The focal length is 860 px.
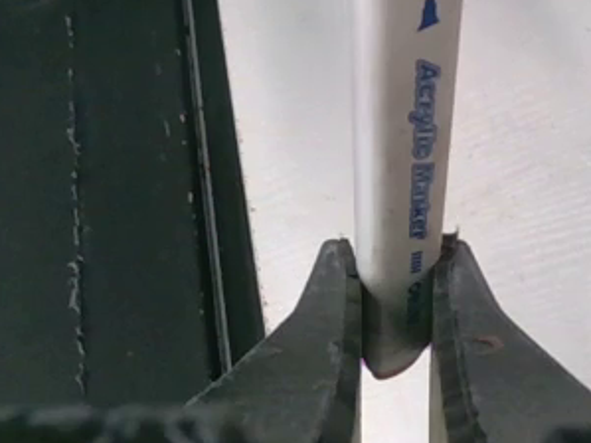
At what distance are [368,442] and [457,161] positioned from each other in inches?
11.82

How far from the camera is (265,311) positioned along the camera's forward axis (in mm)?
374

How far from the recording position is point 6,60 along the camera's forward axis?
49.4 centimetres

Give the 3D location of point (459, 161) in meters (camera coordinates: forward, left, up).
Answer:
(0.359, -0.071, 0.026)

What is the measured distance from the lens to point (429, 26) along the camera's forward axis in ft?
0.291

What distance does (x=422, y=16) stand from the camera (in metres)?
0.088

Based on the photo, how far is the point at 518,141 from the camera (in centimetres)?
35.1

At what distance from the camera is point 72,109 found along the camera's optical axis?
460 mm

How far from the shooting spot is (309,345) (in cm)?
9.8

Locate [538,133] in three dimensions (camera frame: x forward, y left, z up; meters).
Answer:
(0.348, -0.103, 0.037)

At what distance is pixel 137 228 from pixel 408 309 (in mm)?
310

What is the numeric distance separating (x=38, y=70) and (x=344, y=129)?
190 millimetres

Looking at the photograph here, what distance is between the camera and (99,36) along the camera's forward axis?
47.1 cm

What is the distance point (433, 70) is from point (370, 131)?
0.038 ft

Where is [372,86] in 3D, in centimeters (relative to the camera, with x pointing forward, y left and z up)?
(9.5, -0.9, 1.5)

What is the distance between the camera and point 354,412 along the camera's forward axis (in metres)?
0.078

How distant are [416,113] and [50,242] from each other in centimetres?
36.3

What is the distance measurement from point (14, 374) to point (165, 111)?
14.0 cm
